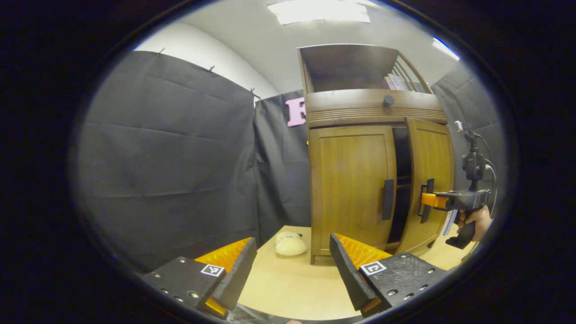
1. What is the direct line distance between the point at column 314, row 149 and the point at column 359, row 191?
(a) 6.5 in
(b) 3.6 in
(a)
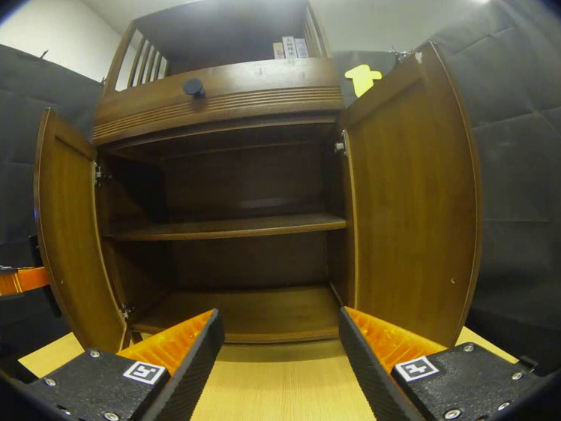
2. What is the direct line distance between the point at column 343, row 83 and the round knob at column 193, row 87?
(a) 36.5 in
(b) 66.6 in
(a)
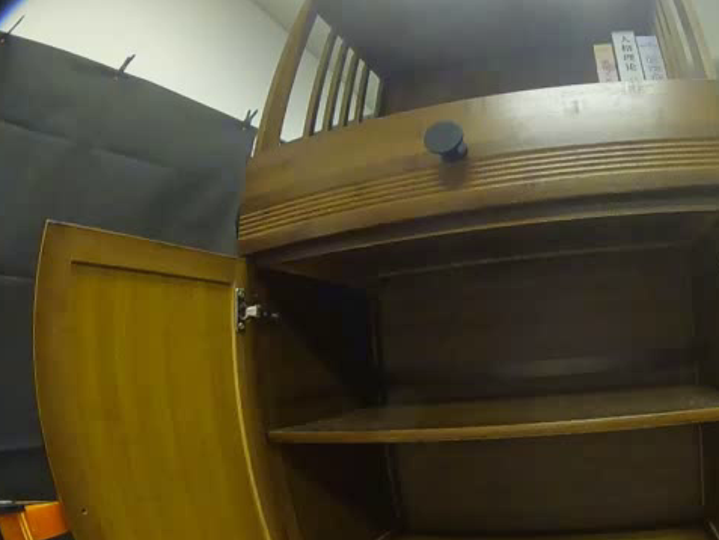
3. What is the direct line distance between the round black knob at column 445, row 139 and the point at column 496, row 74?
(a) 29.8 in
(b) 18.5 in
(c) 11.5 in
(b)
